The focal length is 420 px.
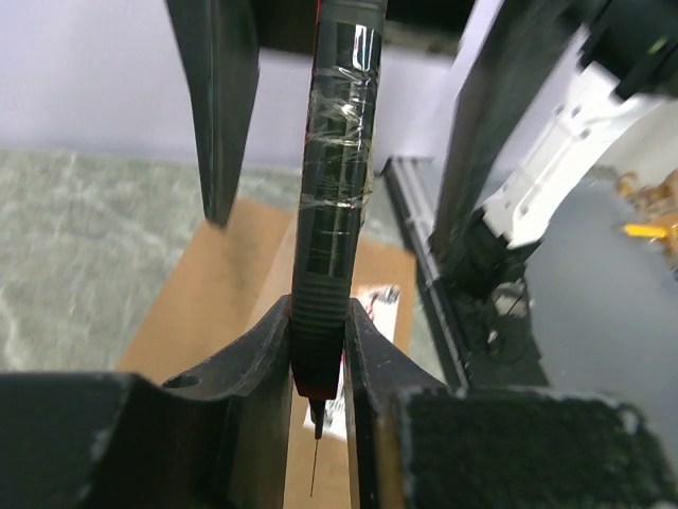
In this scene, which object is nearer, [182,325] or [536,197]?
[182,325]

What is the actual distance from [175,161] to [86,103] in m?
0.14

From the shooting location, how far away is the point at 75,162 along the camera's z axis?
23.35 inches

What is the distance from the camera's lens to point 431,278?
618 millimetres

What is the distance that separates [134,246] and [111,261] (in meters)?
0.03

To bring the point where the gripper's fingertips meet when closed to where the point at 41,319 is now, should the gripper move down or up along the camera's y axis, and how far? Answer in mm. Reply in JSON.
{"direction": "down", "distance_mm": 50}

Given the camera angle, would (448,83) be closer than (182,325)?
No

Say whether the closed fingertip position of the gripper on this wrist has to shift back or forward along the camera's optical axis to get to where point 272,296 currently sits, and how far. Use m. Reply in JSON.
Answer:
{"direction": "forward", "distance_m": 0.159}

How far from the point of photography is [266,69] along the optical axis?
0.60 meters

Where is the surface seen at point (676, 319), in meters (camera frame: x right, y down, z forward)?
(0.572, 0.106, 0.693)

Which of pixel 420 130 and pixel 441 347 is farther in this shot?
pixel 420 130

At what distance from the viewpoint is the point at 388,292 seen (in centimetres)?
34.0

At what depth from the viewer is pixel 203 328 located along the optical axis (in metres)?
0.28

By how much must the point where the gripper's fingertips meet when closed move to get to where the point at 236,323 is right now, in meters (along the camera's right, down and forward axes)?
(-0.064, 0.029, 0.139)

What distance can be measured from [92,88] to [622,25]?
0.63 m

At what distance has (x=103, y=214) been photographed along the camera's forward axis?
0.55 metres

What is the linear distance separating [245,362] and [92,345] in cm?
43.7

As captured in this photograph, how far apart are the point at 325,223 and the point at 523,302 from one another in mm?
569

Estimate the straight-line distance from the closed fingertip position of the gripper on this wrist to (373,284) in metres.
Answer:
0.19

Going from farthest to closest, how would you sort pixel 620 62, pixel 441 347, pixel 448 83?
pixel 448 83, pixel 441 347, pixel 620 62

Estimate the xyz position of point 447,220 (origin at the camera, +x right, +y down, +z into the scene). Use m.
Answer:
(0.036, -0.012, 0.134)

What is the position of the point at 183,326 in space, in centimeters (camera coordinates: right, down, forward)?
(-10.4, 4.7, 27.9)

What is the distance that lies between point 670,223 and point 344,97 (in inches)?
39.16

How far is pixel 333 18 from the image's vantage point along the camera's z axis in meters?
0.10

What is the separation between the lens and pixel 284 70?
1.988ft

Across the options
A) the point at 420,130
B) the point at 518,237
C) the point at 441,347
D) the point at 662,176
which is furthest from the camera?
the point at 662,176

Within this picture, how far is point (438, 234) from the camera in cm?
14.1
